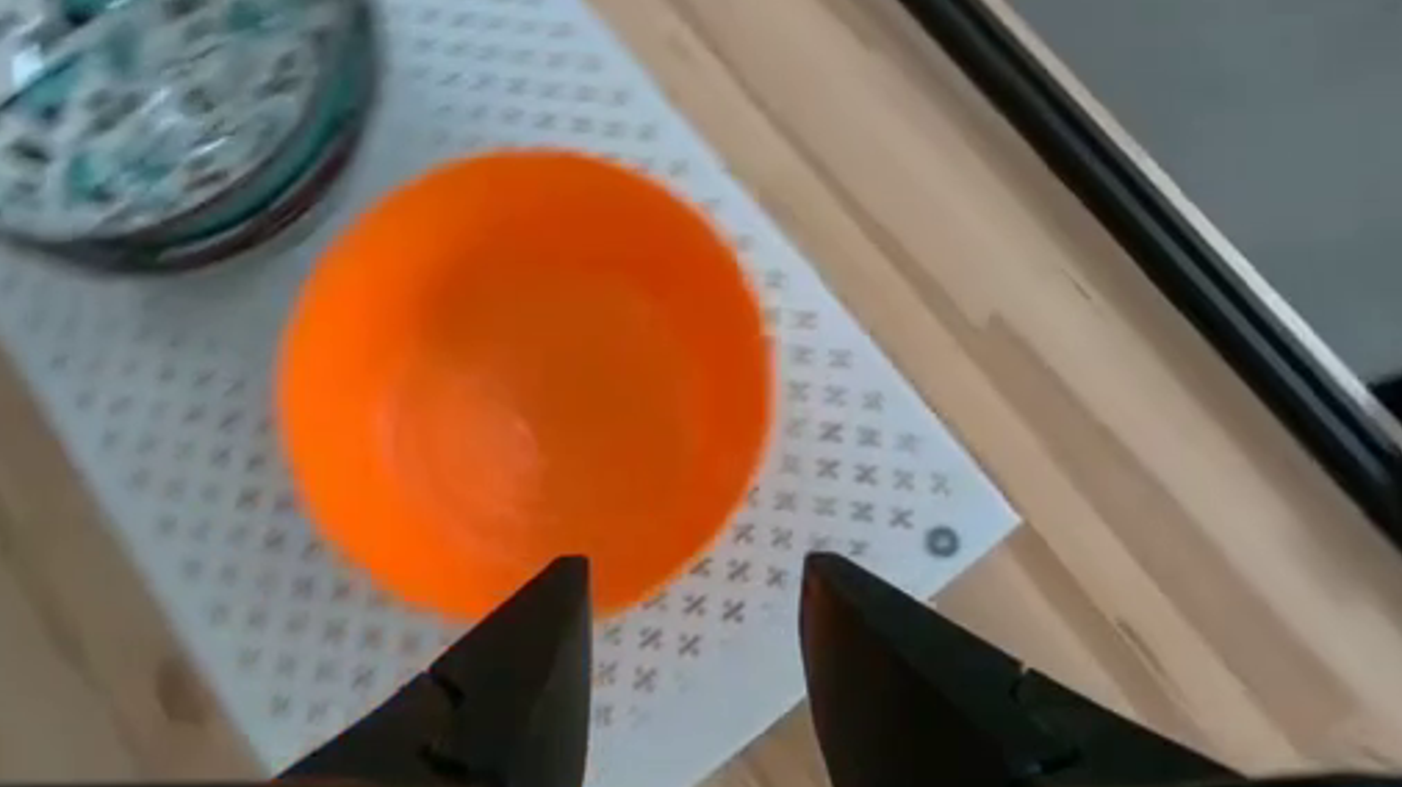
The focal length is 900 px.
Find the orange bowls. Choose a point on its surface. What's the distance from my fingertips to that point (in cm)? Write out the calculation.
Where the fingertips would meet: pixel (708, 591), depth ≈ 10.9 cm
Orange bowls: pixel (522, 392), depth ≈ 25.2 cm
Forward = object depth − fingertip depth = 25.2 − 10.9 = 14.3 cm
Right of the fingertips ≈ -3.8 cm
Down from the fingertips ≈ -3.1 cm
Straight-line distance = √(forward² + right² + down²) = √(14.3² + (-3.8)² + (-3.1)²) = 15.1 cm
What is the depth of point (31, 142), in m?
0.251
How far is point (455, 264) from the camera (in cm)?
23.5
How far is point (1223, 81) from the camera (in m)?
1.395
